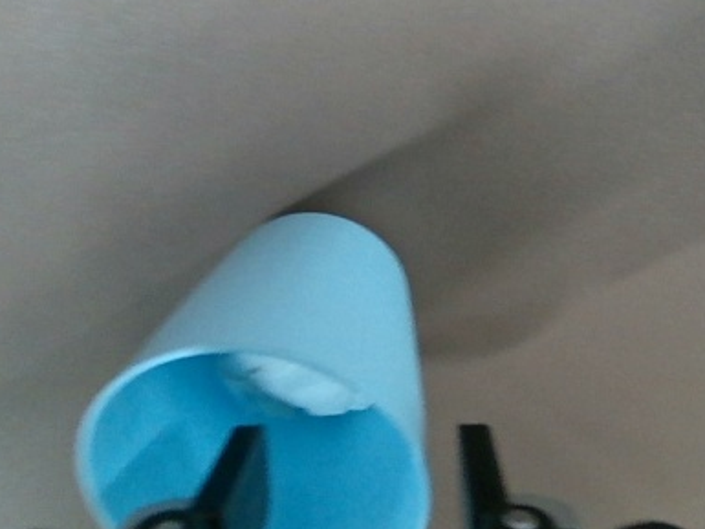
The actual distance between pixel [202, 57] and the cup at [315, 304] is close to 0.09 m.
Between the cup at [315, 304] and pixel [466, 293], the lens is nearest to the cup at [315, 304].
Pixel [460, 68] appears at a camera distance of 0.19 m.
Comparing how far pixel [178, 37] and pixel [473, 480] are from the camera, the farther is pixel [178, 37].
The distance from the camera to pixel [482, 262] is 0.22 m.
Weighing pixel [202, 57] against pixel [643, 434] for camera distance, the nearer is pixel [202, 57].
